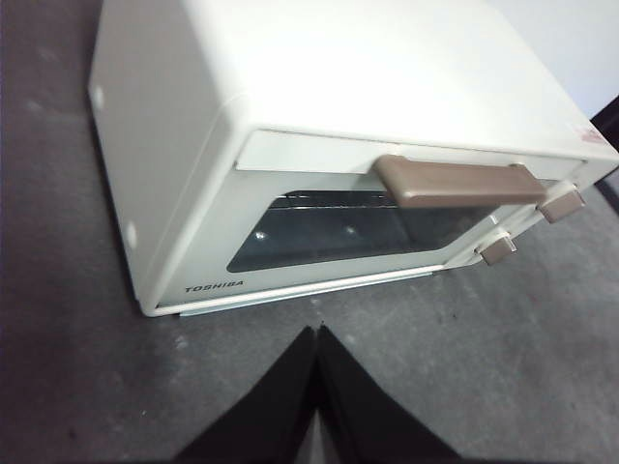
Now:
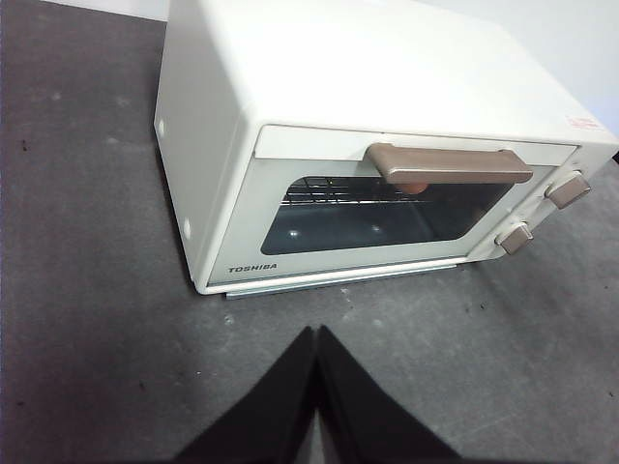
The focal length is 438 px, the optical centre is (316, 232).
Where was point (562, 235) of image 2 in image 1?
[527, 235]
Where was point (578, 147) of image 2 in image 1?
[584, 162]
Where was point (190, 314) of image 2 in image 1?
[133, 338]
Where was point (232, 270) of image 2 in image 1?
[189, 289]
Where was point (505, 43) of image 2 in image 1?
[505, 32]
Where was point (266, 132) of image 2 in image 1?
[255, 139]
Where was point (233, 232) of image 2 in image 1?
[195, 251]
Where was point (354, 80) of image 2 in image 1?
[362, 71]
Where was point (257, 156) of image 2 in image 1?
[240, 167]
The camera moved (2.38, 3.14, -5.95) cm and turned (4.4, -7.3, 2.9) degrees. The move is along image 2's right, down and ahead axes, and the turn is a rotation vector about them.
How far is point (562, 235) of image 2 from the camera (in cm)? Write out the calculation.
Same point in image 1: (527, 235)
Lens distortion: small
With the camera's turn undone = (527, 235) rotated by (-4.4, 7.3, -2.9) degrees = (602, 257)
Shift in x = 602 - 562 = 40 px
Pixels from centre = 602 - 316 = 286 px
Depth = (focal length · move right - pixels from centre · move ahead) / shift = (438 · 2.38 - 286 · (-5.95)) / 40 = (1042.44 - (-1701.7)) / 40 = 2744.14 / 40 = 68.6 cm
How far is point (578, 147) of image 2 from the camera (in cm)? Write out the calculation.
Same point in image 1: (584, 162)
Lens distortion: small
With the camera's turn undone = (584, 162) rotated by (-4.4, 7.3, -2.9) degrees = (660, 175)
Shift in x = 660 - 578 = 82 px
Pixels from centre = 660 - 316 = 344 px
Depth = (focal length · move right - pixels from centre · move ahead) / shift = (438 · 2.38 - 344 · (-5.95)) / 82 = (1042.44 - (-2046.8)) / 82 = 3089.24 / 82 = 37.7 cm
